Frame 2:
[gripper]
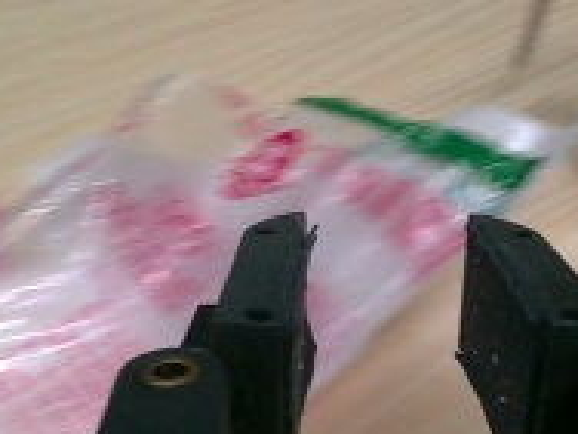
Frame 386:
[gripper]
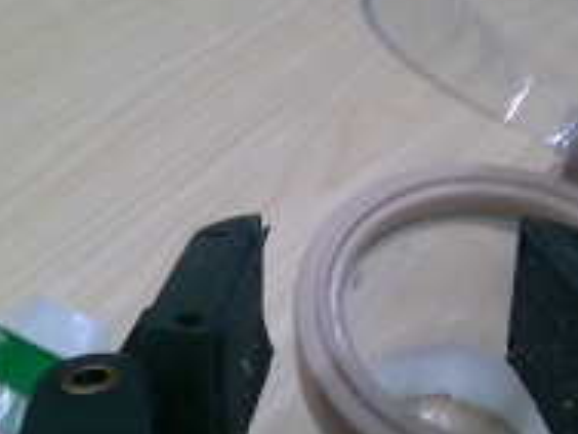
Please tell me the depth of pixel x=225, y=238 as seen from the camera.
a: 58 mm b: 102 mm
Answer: b
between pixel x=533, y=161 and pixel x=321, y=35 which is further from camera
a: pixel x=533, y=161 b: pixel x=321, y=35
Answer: b
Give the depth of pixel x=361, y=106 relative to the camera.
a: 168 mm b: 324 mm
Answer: b
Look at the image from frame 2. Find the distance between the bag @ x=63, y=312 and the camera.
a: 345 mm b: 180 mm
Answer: b
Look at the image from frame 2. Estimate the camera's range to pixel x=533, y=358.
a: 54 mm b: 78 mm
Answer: b
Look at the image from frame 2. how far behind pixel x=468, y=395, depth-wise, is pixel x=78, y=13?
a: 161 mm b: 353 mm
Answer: a
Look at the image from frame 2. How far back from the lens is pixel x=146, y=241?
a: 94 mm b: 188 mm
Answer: b
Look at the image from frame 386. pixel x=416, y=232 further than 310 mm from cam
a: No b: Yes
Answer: a
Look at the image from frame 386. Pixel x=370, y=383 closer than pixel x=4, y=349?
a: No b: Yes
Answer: b
